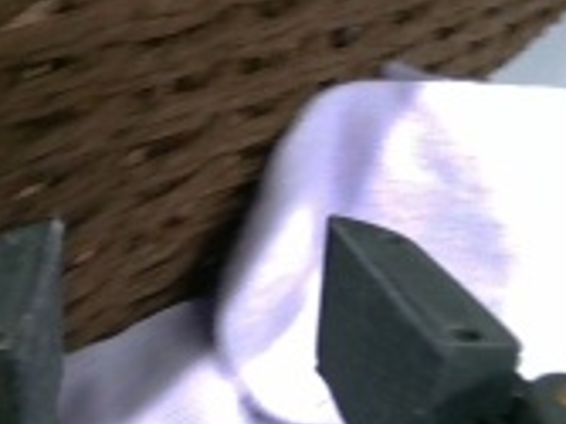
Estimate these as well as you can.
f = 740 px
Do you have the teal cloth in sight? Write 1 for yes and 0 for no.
0
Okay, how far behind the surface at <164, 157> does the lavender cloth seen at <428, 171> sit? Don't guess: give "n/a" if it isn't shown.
5.7 centimetres.
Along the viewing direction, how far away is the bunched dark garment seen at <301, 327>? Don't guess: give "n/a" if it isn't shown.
n/a
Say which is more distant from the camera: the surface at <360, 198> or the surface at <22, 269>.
The surface at <360, 198>.
